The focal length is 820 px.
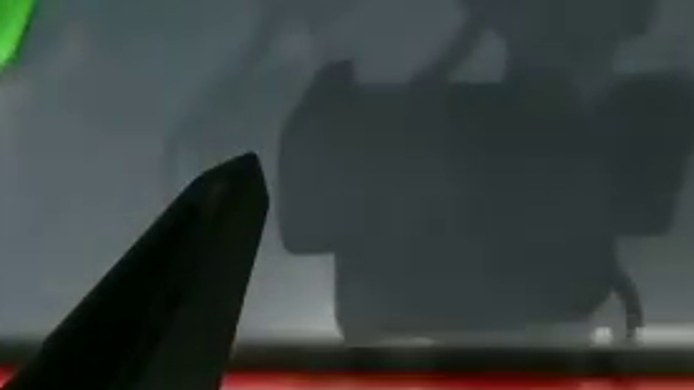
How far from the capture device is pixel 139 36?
0.632 ft

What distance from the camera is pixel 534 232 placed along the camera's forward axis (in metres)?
0.18

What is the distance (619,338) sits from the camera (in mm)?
177

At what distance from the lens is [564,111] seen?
179 millimetres

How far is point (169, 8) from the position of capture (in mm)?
192

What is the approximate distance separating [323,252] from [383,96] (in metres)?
0.04

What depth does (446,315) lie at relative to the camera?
0.18m

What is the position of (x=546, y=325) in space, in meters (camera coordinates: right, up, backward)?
(0.045, -0.030, -0.180)

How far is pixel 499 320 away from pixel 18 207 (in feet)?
0.35

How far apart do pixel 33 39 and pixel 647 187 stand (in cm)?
13.8

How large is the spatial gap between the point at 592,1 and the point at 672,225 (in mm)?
54

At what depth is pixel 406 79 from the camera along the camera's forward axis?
184 millimetres

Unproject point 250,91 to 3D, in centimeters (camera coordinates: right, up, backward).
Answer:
(-2.0, 2.2, -18.9)

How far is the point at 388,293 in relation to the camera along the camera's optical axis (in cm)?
18.5

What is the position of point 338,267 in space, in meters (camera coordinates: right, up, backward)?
(-0.001, -0.017, -0.186)

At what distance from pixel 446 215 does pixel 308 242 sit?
0.03 metres

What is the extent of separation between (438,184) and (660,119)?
52 mm

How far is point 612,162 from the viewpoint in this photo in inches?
7.00
